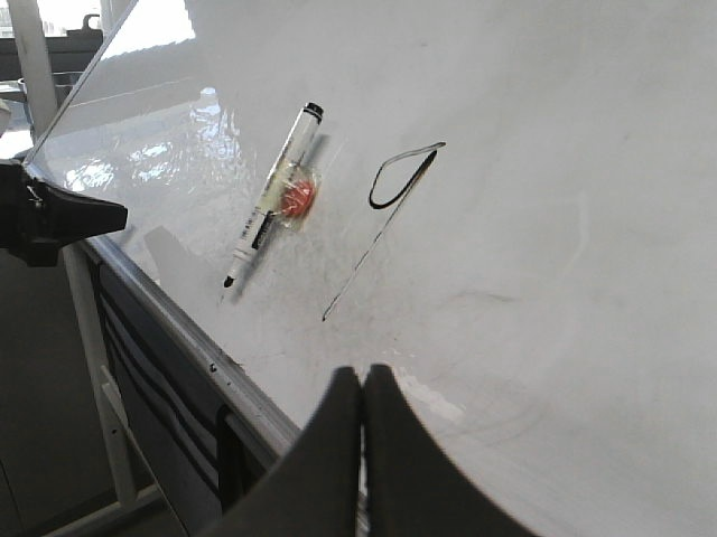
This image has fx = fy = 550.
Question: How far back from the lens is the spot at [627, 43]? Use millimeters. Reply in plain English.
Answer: Close to 277 mm.

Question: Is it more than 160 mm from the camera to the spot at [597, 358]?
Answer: yes

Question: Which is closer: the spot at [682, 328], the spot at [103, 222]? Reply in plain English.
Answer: The spot at [682, 328], I think.

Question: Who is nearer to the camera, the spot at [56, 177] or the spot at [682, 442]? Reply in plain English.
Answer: The spot at [682, 442] is closer.

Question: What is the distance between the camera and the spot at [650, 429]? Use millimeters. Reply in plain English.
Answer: It's 203 mm away.

